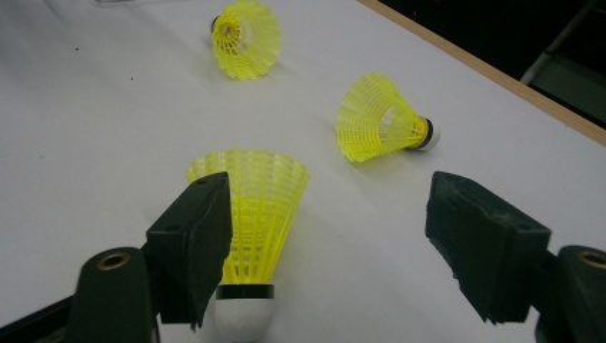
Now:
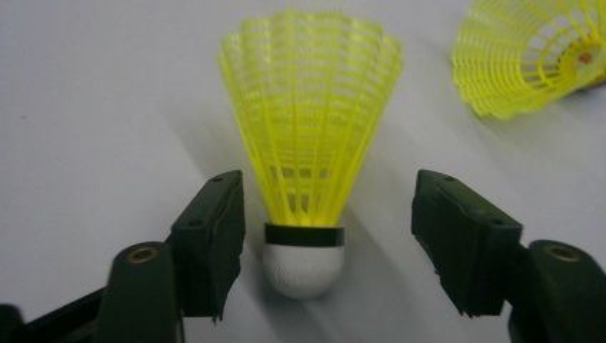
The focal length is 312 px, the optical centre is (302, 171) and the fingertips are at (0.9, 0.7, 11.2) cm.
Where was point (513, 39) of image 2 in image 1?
[372, 119]
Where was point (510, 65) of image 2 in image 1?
[373, 134]
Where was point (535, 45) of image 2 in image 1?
[385, 122]
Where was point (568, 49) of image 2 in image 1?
[401, 124]
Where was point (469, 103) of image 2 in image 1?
[346, 155]
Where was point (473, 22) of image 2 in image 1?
[346, 108]
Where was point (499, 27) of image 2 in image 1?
[362, 112]
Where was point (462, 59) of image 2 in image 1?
[342, 130]
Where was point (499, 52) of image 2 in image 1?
[365, 126]
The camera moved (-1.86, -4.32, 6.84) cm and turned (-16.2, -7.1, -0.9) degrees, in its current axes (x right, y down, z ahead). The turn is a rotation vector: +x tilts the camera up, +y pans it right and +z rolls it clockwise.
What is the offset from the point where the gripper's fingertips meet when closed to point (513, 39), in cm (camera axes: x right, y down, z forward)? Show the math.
In image 1: (372, 119)
Lens distortion: small
Without the rotation = (372, 119) rotated by (16.2, 7.1, 0.9) degrees = (425, 18)
Shift in x = 425 - 513 = -88 px
Pixels from centre = 425 - 302 = 123 px
Depth = (focal length × move right - pixels from centre × move ahead) / shift = (312 × (-1.86) - 123 × 6.84) / (-88) = (-580.32 - 841.32) / (-88) = -1421.64 / (-88) = 16.2 cm
Right of the camera = (x - centre x) × depth / focal length = (513 - 302) × 16.2 / 312 = 11.0 cm
Down from the camera = (y - centre y) × depth / focal length = (39 - 171) × 16.2 / 312 = -6.9 cm
From the fingertips = (right, down, depth) - fingertips = (11.0, -6.9, 16.2) - (0.9, 0.7, 11.2) = (10.1, -7.6, 5.0) cm
If I closed now, would that point be between the fingertips? no
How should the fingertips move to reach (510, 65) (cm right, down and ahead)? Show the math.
In image 1: (373, 134)
Lens distortion: small
Without the rotation = (373, 134) rotated by (16.2, 7.1, 0.9) degrees = (424, 37)
Shift in x = 424 - 510 = -86 px
Pixels from centre = 424 - 302 = 122 px
Depth = (focal length × move right - pixels from centre × move ahead) / shift = (312 × (-1.86) - 122 × 6.84) / (-86) = (-580.32 - 834.48) / (-86) = -1414.8 / (-86) = 16.5 cm
Right of the camera ≈ 11.2 cm
Down from the camera ≈ -5.7 cm
From the fingertips = (right, down, depth) - fingertips = (11.2, -5.7, 16.5) - (0.9, 0.7, 11.2) = (10.3, -6.4, 5.3) cm
If I closed now, would that point be between the fingertips? no
